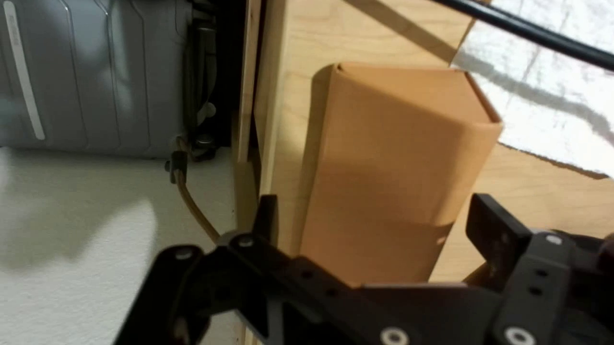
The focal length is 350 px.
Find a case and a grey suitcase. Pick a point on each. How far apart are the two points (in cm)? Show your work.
Case: pixel (391, 148), depth ≈ 14.7 cm
Grey suitcase: pixel (96, 77), depth ≈ 66.3 cm
Gap in the image plane ≈ 46.7 cm
Depth gap = 66.3 - 14.7 = 51.6 cm
Distance = √(gap in the image plane² + depth gap²) = √(46.7² + 51.6²) = 69.6 cm
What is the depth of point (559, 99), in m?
0.19
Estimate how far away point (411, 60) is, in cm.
16.3
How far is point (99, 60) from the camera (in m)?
0.65
